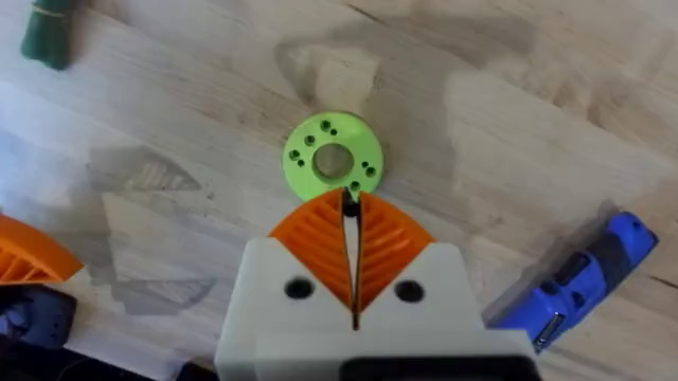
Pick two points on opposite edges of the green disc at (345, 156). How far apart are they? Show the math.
True size ≈ 8.6 cm
Edges: (283, 156), (382, 156)
Size in pixels = 382 − 283 = 99 px
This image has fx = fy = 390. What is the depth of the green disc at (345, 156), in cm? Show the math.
Distance = focal length × true size ÷ size in pixels = 390 × 8.6 ÷ 99 = 33.9 cm
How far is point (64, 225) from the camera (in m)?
0.38
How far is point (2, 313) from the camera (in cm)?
39.8
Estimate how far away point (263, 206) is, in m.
0.37
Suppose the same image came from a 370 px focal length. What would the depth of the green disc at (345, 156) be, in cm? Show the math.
Distance = focal length × true size ÷ size in pixels = 370 × 8.6 ÷ 99 = 32.1 cm
